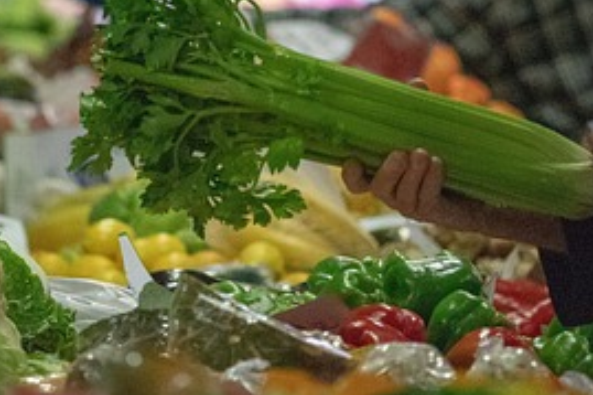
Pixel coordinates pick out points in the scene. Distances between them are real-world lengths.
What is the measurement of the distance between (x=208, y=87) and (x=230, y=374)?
0.81 meters

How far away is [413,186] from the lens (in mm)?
5955

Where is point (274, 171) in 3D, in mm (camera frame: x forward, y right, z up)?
(5944, -37, 44)

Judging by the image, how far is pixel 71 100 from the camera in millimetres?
12077

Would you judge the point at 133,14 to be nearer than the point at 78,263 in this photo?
Yes

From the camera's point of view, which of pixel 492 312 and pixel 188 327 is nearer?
pixel 188 327

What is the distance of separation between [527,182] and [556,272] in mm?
249

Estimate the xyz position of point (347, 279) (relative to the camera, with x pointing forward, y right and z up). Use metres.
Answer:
(7.34, 0.10, -0.17)

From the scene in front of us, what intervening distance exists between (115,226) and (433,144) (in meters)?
3.31

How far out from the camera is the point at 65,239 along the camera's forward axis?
9.61 m

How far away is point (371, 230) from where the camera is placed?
924 cm

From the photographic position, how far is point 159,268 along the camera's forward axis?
348 inches

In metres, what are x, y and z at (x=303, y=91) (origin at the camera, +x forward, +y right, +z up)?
(5.96, 0.01, 0.18)

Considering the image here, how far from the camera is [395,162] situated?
234 inches

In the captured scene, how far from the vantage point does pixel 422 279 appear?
23.6ft

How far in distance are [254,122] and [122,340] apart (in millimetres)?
487

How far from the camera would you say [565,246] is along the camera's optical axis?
6.19 meters

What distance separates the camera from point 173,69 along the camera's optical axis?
5.86m

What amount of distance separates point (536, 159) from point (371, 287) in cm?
126

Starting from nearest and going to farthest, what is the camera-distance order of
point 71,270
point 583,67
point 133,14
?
1. point 133,14
2. point 71,270
3. point 583,67

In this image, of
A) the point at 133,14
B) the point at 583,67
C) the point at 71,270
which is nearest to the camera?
the point at 133,14

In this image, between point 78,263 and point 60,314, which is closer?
point 60,314

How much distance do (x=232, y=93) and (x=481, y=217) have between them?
52cm
